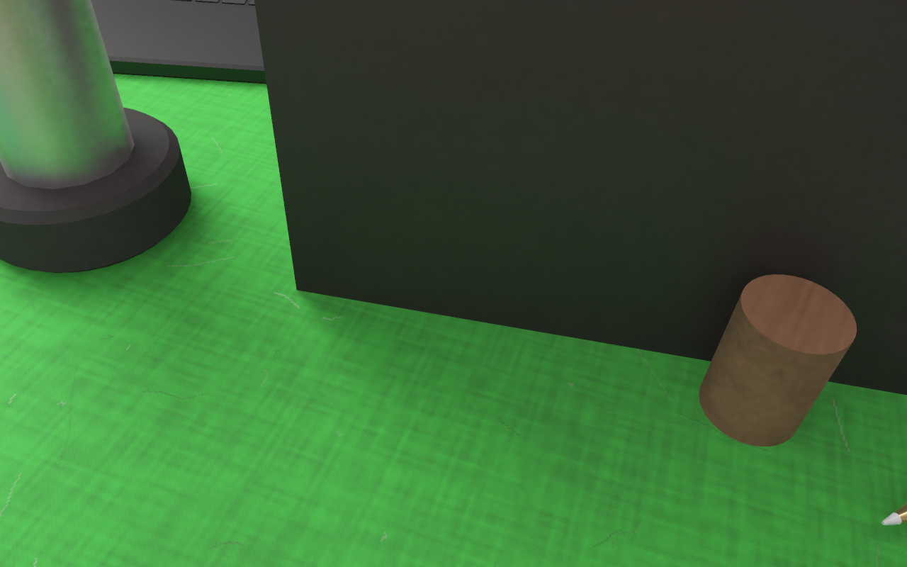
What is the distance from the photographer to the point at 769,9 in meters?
0.207

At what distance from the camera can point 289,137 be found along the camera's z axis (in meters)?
0.269

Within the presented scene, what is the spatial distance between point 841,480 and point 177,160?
0.312 m

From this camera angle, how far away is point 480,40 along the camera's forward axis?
9.04 inches

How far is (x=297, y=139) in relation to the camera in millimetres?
270

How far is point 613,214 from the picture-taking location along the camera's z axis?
0.868ft

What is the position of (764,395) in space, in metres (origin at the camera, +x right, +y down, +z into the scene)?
(0.111, 0.040, 0.257)

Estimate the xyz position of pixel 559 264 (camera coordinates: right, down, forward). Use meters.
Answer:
(0.042, -0.008, 0.286)

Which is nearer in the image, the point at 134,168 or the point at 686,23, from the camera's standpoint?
the point at 686,23

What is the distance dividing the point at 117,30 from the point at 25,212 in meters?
0.227

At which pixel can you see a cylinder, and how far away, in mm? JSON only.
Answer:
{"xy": [775, 358], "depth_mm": 245}

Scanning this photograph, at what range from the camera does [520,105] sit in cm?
24.2

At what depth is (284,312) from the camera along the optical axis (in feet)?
1.034

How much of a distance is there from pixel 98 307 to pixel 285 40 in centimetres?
15.1

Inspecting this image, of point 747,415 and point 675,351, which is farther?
point 675,351

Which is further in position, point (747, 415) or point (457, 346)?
point (457, 346)

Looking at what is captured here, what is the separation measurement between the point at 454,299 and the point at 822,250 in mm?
142

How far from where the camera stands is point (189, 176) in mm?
384
